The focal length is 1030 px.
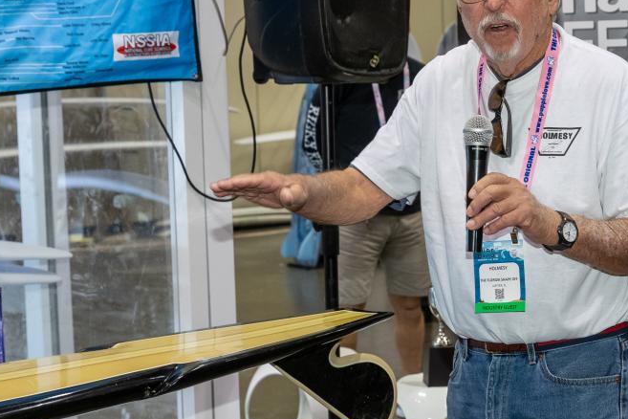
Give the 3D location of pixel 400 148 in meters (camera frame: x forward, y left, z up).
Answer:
(2.19, -0.18, 0.13)

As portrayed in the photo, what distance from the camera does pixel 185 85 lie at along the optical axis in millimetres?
2904

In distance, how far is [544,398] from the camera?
190 cm

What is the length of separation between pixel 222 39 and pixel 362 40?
0.46m

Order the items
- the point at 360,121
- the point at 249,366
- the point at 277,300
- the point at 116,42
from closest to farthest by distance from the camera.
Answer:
the point at 249,366
the point at 116,42
the point at 360,121
the point at 277,300

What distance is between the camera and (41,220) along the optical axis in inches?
111

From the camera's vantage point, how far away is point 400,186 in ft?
7.26

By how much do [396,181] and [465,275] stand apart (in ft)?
1.08

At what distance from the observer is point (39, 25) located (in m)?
2.60

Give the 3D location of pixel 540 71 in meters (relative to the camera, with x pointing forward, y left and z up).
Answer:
(1.95, -0.43, 0.26)

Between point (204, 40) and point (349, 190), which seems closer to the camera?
point (349, 190)

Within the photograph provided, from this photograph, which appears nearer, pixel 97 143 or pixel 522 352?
pixel 522 352

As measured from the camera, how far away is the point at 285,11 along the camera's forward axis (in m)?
2.69

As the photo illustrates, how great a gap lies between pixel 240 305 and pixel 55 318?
4257 millimetres

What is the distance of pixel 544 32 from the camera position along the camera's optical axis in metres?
1.95

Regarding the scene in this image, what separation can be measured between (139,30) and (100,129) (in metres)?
0.32

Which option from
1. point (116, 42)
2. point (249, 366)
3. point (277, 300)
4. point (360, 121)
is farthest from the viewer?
point (277, 300)

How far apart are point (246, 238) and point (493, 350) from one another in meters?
8.40

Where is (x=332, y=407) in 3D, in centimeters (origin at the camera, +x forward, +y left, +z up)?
(214, -4, -41)

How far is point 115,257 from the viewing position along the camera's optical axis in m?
2.92

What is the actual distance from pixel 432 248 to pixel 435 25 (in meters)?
6.14

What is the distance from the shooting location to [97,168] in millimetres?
2899

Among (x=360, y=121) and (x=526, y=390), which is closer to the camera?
(x=526, y=390)
